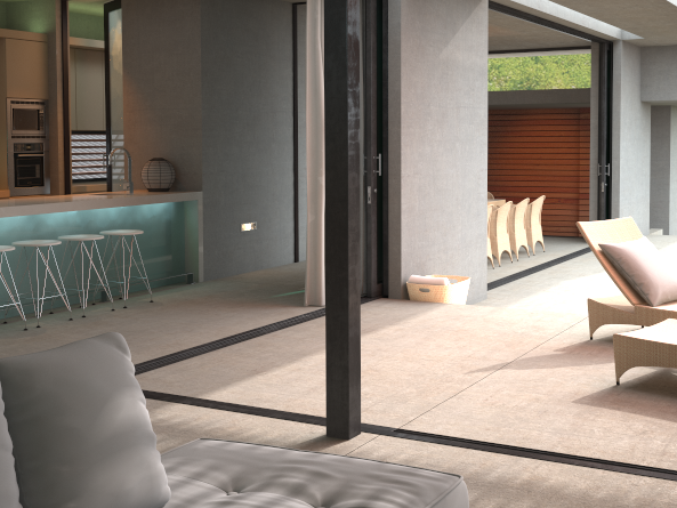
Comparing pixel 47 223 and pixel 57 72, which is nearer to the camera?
pixel 47 223

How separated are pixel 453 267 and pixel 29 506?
25.9ft

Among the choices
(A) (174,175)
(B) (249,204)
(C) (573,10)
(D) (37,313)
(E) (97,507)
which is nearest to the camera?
(E) (97,507)

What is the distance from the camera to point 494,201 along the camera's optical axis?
1526 centimetres

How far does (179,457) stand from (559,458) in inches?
76.5

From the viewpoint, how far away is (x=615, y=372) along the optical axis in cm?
591

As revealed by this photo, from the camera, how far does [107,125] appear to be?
36.7 feet

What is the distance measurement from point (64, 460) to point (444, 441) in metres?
2.57

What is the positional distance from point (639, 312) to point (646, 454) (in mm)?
2427

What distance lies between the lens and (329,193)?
4.68 meters

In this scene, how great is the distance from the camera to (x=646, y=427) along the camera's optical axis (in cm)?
506

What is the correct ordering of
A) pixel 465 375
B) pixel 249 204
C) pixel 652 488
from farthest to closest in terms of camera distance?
pixel 249 204
pixel 465 375
pixel 652 488

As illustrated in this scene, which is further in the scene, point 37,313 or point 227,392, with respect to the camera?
point 37,313

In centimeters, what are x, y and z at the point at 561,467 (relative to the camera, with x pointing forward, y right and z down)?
(438, 94, 90)

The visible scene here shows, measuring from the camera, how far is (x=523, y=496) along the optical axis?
13.3 feet

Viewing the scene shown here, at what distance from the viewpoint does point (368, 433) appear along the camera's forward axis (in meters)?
4.87

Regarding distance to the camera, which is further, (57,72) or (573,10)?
(573,10)

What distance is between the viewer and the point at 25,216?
8.10m

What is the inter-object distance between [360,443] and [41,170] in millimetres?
7132

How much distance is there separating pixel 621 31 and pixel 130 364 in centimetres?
1453

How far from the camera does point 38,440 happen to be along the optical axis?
8.05 ft

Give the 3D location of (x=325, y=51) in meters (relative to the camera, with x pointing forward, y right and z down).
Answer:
(4.61, -0.06, -0.93)

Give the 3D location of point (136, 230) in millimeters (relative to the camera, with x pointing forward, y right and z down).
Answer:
(8782, -1771, -211)
